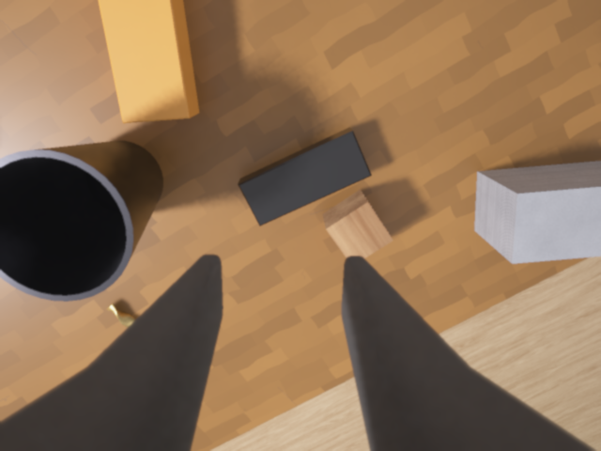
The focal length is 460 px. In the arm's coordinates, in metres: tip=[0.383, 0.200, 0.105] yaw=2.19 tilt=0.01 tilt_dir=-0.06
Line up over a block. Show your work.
Block: at (304, 177)
Where the gripper would land: (285, 146)
Error right in the image ≈ 0.012 m
Error up in the image ≈ -0.016 m
Image right, in the arm's axes = (cos(yaw), sin(yaw)) = (cos(2.19), sin(2.19)) = (-0.580, 0.814)
Image up, in the arm's axes = (-sin(yaw), cos(yaw)) = (-0.814, -0.580)
Move = error right × image right + error up × image up = 0.012 × (-0.580, 0.814) + (-0.016) × (-0.814, -0.580) = (0.006, 0.019) m
New position = tip + move = (0.383, 0.200) + (0.006, 0.019) = (0.389, 0.219) m
Length of the move = √(0.006² + 0.019²) = 0.01992 m
Lined up to begin with (within 0.02 m)? 0.01992 < 0.02, so yes
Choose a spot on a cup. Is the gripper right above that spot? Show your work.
Cup: at (74, 216)
Where the gripper would land: (285, 146)
Error right in the image ≈ -0.126 m
Error up in the image ≈ -0.038 m
Image right, in the arm's axes = (cos(yaw), sin(yaw)) = (cos(2.19), sin(2.19)) = (-0.580, 0.814)
Image up, in the arm's axes = (-sin(yaw), cos(yaw)) = (-0.814, -0.580)
Move = error right × image right + error up × image up = -0.126 × (-0.580, 0.814) + (-0.038) × (-0.814, -0.580) = (0.104, -0.081) m
New position = tip + move = (0.383, 0.200) + (0.104, -0.081) = (0.487, 0.119) m
Length of the move = √(0.104² + (-0.081)²) = 0.132 m
Lined up (within 0.02 m)? 0.132 ≥ 0.02, so no
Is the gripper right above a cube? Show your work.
Cube: at (356, 226)
Where the gripper would land: (285, 146)
Error right in the image ≈ 0.044 m
Error up in the image ≈ -0.044 m
Image right, in the arm's axes = (cos(yaw), sin(yaw)) = (cos(2.19), sin(2.19)) = (-0.580, 0.814)
Image up, in the arm's axes = (-sin(yaw), cos(yaw)) = (-0.814, -0.580)
Move = error right × image right + error up × image up = 0.044 × (-0.580, 0.814) + (-0.044) × (-0.814, -0.580) = (0.010, 0.061) m
New position = tip + move = (0.383, 0.200) + (0.010, 0.061) = (0.393, 0.261) m
Length of the move = √(0.010² + 0.061²) = 0.062 m
Lined up (within 0.02 m)? 0.062 ≥ 0.02, so no
